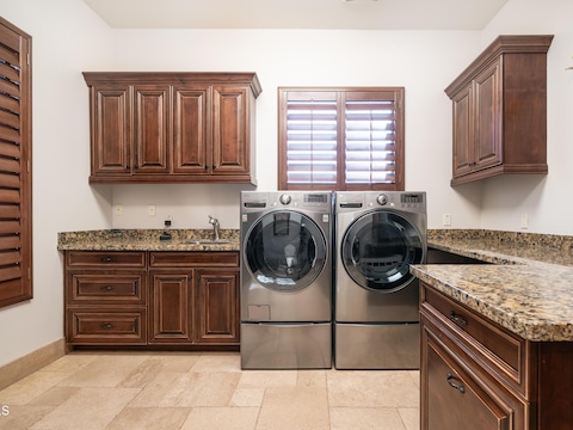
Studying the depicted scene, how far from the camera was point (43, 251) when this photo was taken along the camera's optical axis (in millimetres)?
2495

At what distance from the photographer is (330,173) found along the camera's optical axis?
9.77 ft

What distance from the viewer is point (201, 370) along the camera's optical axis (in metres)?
2.33

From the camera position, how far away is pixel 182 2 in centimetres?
276

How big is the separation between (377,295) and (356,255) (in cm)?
35

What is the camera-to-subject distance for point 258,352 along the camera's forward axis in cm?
235

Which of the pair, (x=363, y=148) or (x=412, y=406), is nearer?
(x=412, y=406)

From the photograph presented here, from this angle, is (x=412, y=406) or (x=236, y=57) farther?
(x=236, y=57)

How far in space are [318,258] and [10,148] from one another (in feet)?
7.03

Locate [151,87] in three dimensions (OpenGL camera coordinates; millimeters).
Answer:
(-1141, 1094, -2831)

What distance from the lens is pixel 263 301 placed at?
2369 millimetres

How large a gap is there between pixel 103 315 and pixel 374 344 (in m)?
2.13

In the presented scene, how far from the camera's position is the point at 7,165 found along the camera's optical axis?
220cm

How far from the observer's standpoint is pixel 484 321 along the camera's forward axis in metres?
0.79

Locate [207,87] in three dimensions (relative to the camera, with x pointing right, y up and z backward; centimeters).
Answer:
(-66, 109, -277)

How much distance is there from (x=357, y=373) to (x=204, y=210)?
1.99 metres

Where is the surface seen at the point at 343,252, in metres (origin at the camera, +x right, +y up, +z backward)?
(0.44, -0.28, -2.30)

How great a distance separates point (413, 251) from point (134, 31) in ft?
10.8

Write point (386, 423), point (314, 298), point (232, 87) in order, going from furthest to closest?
point (232, 87), point (314, 298), point (386, 423)

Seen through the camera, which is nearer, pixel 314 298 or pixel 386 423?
pixel 386 423

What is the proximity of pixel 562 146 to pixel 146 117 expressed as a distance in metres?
3.16

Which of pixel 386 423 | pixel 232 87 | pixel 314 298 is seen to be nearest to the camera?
pixel 386 423

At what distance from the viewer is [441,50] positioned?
290 cm
